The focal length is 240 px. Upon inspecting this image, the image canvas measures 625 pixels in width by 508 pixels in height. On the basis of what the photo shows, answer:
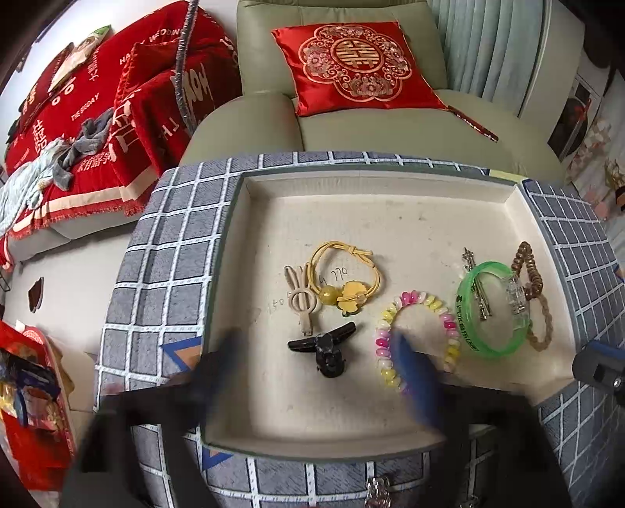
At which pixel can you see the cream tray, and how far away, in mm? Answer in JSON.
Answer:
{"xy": [375, 184], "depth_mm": 206}

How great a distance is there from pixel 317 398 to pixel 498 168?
20.90 inches

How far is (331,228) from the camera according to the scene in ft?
0.650

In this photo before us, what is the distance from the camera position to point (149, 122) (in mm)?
422

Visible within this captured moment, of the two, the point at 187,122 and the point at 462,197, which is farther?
the point at 187,122

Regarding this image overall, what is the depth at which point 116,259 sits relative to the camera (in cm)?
86.1

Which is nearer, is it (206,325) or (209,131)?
(206,325)

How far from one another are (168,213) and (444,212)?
0.939 feet

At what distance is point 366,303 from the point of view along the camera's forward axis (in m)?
0.164

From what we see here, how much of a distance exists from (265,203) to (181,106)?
448 mm

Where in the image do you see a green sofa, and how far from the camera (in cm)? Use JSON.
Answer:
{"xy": [351, 129], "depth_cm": 45.4}

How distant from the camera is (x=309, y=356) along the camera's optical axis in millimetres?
150

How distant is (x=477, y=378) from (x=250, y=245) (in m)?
0.207

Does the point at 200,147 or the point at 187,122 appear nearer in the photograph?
the point at 200,147

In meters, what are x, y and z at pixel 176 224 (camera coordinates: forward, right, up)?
(0.219, -0.145, 0.045)

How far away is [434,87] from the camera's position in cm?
62.5

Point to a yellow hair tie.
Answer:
[343,273]

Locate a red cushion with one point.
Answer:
(351,58)

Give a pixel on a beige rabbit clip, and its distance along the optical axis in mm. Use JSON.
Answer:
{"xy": [301, 301], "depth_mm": 164}

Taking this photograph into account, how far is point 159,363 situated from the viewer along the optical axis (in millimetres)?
152

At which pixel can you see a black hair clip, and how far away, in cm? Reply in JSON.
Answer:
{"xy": [325, 351], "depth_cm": 13.5}

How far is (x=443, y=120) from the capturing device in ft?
1.482

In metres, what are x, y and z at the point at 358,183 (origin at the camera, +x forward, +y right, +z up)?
(0.205, 0.038, 0.076)
